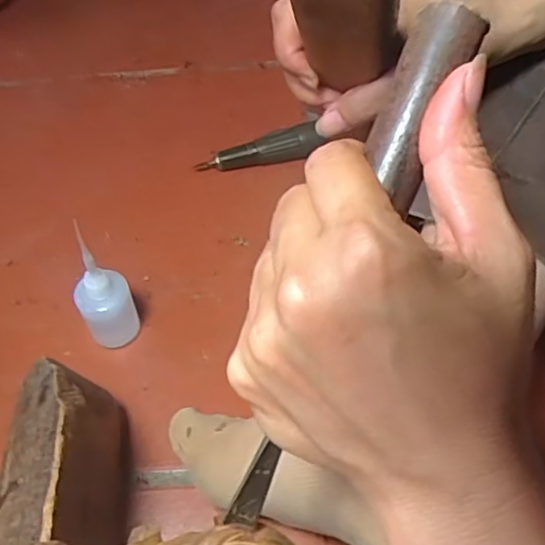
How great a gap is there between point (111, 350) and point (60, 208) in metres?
0.160

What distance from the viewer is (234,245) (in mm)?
484

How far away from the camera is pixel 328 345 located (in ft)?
0.535

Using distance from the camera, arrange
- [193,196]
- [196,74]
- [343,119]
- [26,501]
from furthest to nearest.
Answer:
[196,74], [193,196], [343,119], [26,501]

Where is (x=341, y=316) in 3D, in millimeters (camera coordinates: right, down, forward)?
(18, 11, 158)

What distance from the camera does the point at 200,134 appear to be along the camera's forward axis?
0.559 m

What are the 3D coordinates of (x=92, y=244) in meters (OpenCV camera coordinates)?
(-0.147, -0.023, 0.484)

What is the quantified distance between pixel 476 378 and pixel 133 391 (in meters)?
0.290

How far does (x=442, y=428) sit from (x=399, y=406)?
13mm

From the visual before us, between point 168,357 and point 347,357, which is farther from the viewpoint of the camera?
point 168,357

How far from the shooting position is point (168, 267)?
47.4 cm

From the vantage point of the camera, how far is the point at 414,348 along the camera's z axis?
162 millimetres

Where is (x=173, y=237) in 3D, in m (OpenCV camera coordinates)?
(-0.081, -0.028, 0.491)

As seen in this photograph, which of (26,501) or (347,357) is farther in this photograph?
(26,501)

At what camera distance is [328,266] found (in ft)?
0.521

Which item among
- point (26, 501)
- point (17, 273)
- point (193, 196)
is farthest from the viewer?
point (193, 196)

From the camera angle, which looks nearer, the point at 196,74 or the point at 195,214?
the point at 195,214

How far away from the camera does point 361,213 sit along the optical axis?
163 millimetres

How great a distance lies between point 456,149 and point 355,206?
37mm

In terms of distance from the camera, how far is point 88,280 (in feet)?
1.257

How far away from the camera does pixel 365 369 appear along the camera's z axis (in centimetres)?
16.4

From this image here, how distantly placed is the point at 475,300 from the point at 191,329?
0.300 metres

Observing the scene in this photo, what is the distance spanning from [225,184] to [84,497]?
0.301 meters
